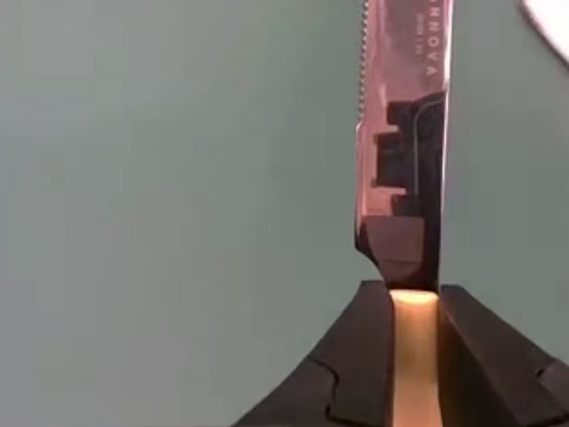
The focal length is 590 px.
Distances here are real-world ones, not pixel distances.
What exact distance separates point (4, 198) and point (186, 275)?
0.042m

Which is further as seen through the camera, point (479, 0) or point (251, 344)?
point (251, 344)

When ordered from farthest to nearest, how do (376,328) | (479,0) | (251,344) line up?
(251,344) > (479,0) > (376,328)

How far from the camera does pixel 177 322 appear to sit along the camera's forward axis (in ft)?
0.438

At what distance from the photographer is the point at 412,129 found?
0.092 m

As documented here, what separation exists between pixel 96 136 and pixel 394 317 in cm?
7.4

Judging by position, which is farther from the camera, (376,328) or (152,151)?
(152,151)

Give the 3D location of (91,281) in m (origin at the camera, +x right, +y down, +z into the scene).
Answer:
(-0.042, 0.015, 0.134)

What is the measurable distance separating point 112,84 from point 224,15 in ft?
0.088

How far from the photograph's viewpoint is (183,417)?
0.139 m

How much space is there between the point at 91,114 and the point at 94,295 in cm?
3.9

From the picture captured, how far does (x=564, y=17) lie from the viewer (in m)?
0.107

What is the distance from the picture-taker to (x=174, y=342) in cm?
13.5

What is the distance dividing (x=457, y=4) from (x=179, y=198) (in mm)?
69

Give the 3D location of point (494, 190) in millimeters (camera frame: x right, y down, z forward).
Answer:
(44, -5, 118)

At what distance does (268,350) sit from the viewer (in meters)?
0.132

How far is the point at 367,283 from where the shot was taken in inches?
4.11

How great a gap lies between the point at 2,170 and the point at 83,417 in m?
0.059

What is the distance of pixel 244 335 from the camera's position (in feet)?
0.434

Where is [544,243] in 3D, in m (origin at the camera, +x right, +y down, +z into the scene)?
(0.055, 0.006, 0.119)

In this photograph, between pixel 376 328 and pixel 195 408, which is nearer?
pixel 376 328

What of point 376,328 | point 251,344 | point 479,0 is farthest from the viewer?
point 251,344

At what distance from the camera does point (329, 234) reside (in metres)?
0.124
